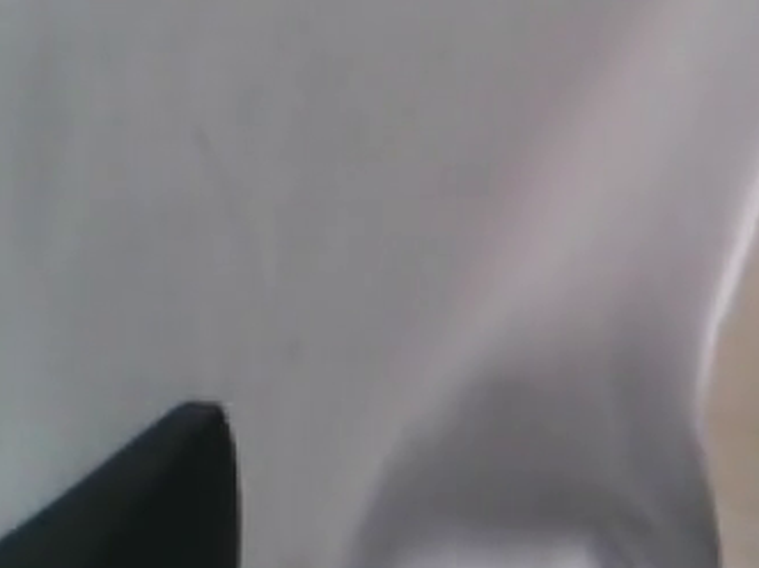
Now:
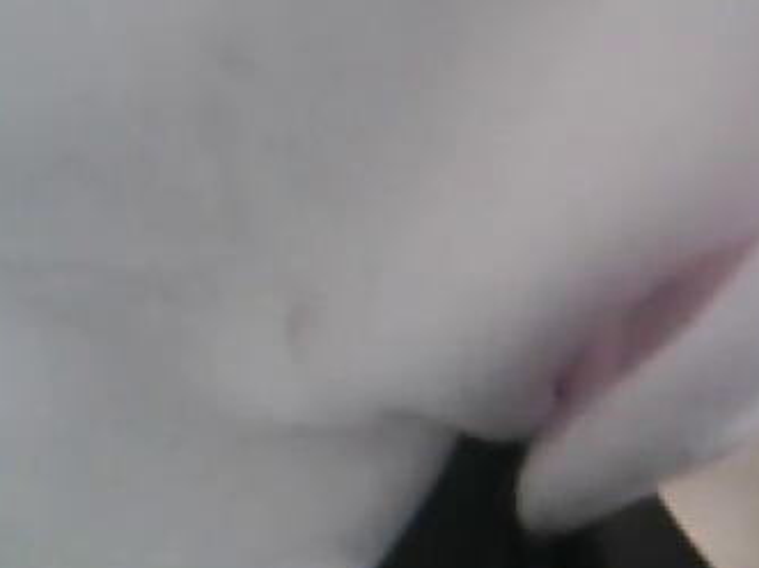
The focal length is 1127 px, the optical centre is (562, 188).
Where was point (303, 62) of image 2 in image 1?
[331, 371]
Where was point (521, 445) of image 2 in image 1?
on the gripper
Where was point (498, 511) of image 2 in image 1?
on the gripper
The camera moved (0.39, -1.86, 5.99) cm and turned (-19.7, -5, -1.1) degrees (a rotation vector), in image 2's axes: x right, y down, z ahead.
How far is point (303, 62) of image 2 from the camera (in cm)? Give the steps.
Match in image 1: (331, 371)
Lens distortion: small
Without the rotation = (331, 371) rotated by (19.7, 5, 1.1) degrees = (432, -24)
Shift in x = 432 − 303 = 129 px
Pixels from centre = 432 − 562 = -130 px
Depth = (focal length × move right − pixels from centre × move ahead) / shift = (1127 × 0.39 − (-130) × 5.99) / 129 = (439.53 − (-778.7)) / 129 = 1218.23 / 129 = 9.4 cm
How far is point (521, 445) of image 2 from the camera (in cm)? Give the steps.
Match in image 1: it moves with the camera, so can't triangulate
Depth ≈ 10.6 cm
